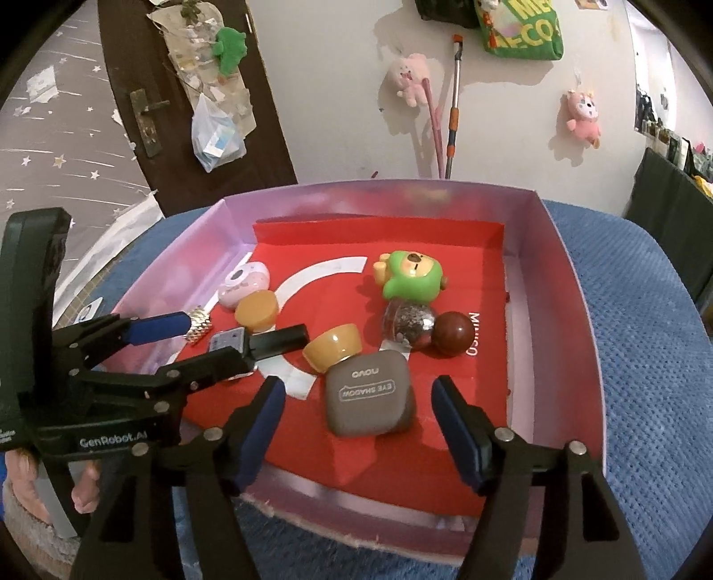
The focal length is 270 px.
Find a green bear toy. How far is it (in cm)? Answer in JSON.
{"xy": [412, 277], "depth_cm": 17.2}
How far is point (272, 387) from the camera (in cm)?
10.5
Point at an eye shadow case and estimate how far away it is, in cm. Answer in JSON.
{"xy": [368, 397], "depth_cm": 13.6}
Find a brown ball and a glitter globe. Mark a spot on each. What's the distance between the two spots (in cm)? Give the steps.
Brown ball: pixel (455, 333), depth ≈ 15.0 cm
Glitter globe: pixel (408, 324), depth ≈ 16.0 cm
Offset across the image ≈ 2.7 cm
Depth offset = 16.0 - 15.0 = 1.0 cm
Straight-line distance = √(offset across the image² + depth offset²) = √(2.7² + 1.0²) = 2.9 cm
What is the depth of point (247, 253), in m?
0.297
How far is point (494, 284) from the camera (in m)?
0.190
